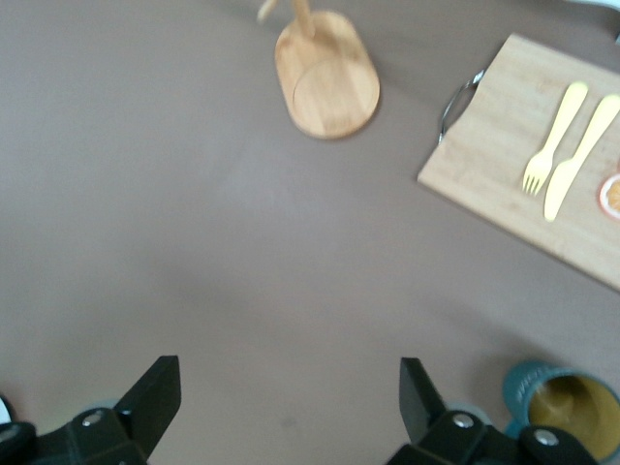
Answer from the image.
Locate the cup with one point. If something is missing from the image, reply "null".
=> x=568, y=403
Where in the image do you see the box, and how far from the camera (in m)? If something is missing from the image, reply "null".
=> null
